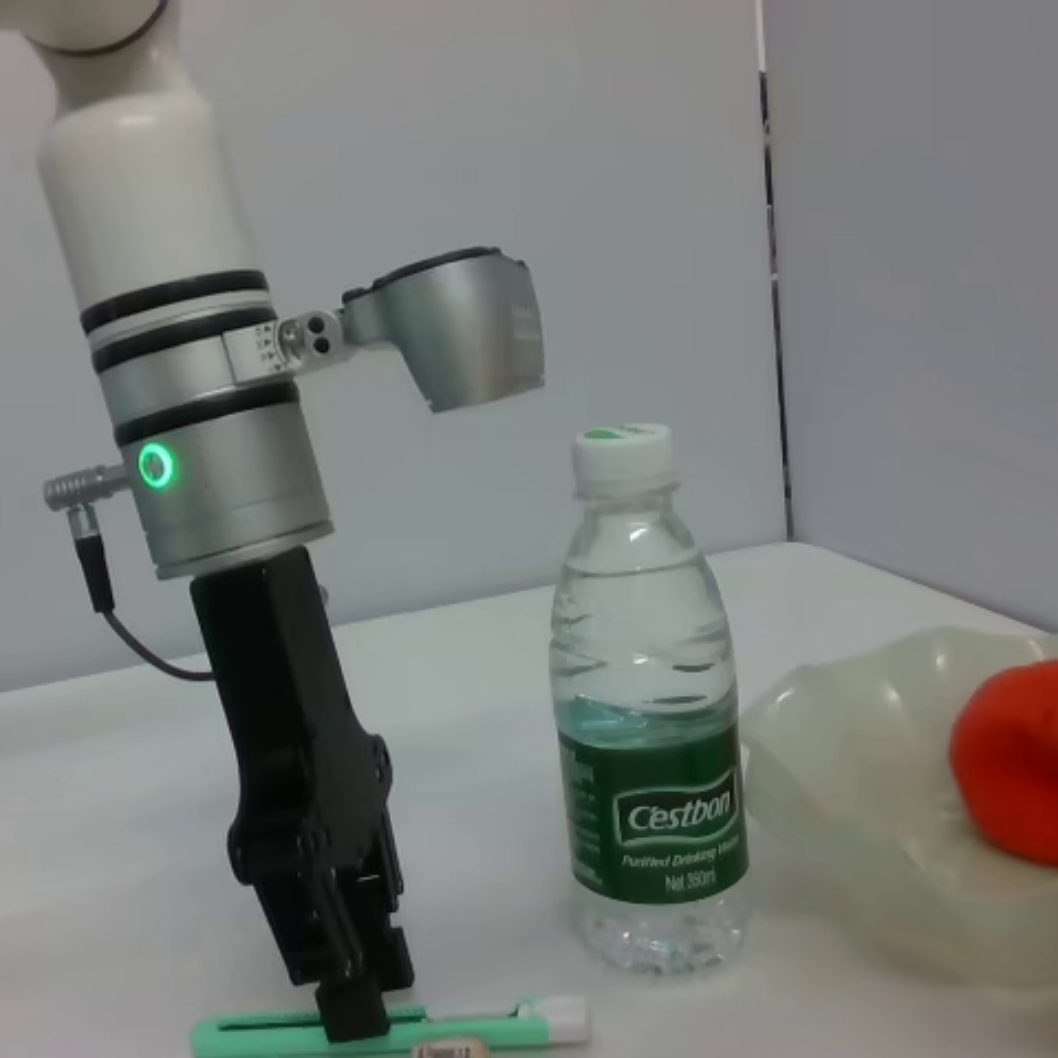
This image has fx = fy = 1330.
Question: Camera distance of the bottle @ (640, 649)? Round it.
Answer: 16 in

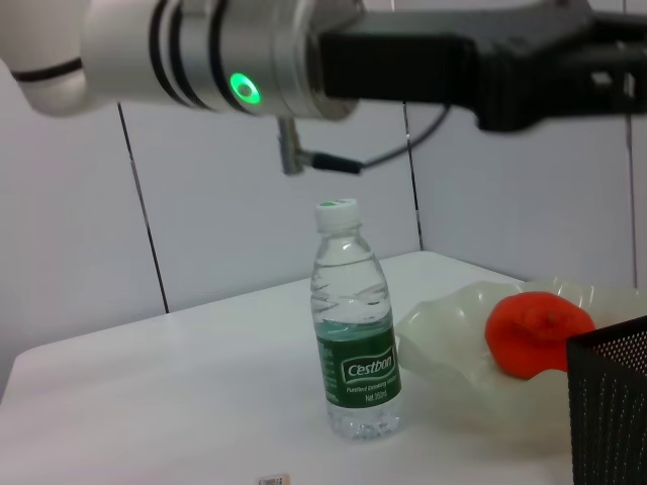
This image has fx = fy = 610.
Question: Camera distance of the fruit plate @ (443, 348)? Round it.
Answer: 22 in

